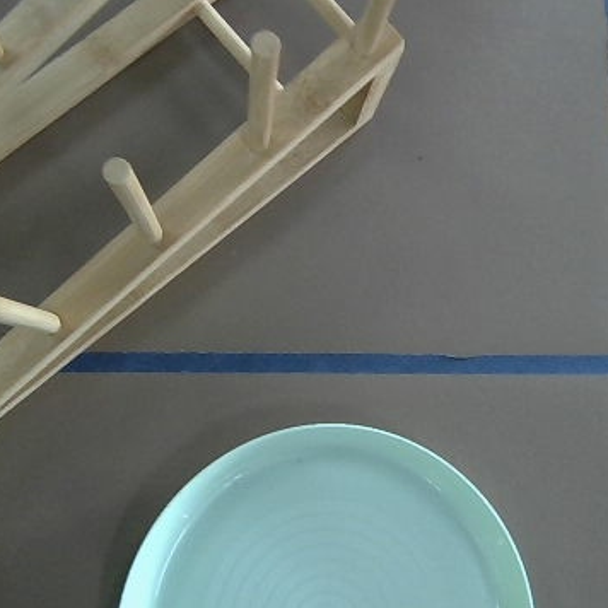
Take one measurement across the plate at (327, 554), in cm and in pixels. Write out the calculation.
Actual span ~ 17.0 cm
Edge pixels: (139, 553), (516, 553)
Span in the image = 516 - 139 = 377 px
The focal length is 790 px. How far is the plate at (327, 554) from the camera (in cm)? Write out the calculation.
Distance = focal length * actual span / span in the image = 790 * 17.0 / 377 = 35.6 cm
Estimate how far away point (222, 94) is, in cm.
41.0
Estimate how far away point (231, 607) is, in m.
0.359
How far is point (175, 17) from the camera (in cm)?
40.2
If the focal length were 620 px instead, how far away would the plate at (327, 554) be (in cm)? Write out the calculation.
Distance = focal length * actual span / span in the image = 620 * 17.0 / 377 = 28.0 cm
